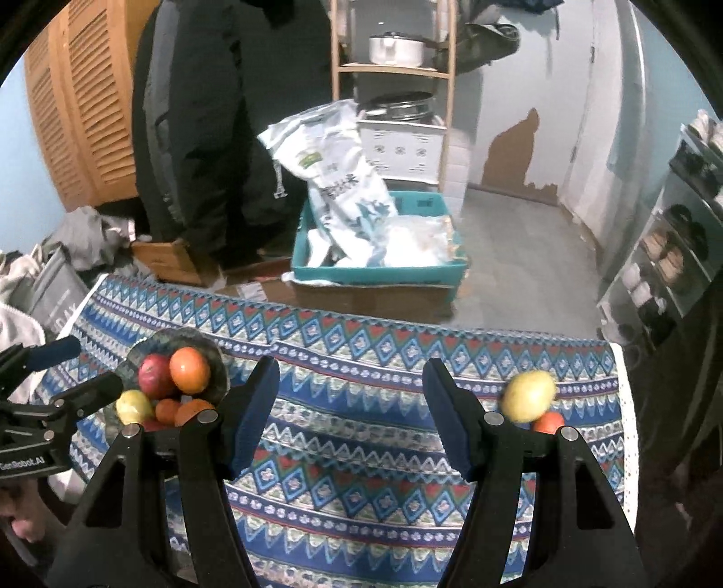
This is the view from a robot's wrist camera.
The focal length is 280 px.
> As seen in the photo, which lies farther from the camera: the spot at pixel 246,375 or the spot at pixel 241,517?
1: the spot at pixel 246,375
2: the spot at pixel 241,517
1
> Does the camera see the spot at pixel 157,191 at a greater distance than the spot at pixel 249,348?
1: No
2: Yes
2
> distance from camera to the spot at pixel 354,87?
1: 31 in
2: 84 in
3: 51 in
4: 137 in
1
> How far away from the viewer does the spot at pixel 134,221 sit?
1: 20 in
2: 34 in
2
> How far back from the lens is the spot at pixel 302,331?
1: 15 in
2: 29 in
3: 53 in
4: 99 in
1
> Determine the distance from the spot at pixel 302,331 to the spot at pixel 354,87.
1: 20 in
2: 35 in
2
